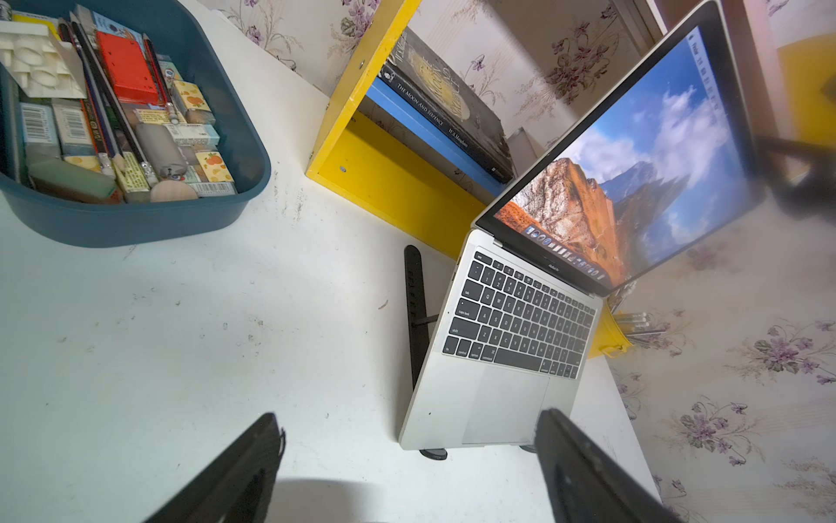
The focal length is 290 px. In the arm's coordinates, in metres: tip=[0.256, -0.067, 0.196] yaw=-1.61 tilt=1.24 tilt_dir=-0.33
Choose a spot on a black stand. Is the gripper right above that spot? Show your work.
Black stand: pixel (414, 299)
Where the gripper would land: (244, 467)
Offset right in the picture ≈ 0.154 m
Offset up in the picture ≈ 0.182 m
Picture right, in the arm's axes = (cos(yaw), sin(yaw)) = (cos(-1.61), sin(-1.61)) = (-0.039, -0.999)
Picture up, in the arm's axes = (-sin(yaw), cos(yaw)) = (0.999, -0.039)
Move = offset right * picture right + offset up * picture up = 0.154 * (-0.039, -0.999) + 0.182 * (0.999, -0.039) = (0.176, -0.161) m
Target = tip + move = (0.256, -0.067) + (0.176, -0.161) = (0.432, -0.228) m
Distance to move = sqrt(0.176^2 + (-0.161)^2) = 0.239 m
Lined up (within 0.02 m)? 0.239 >= 0.02, so no
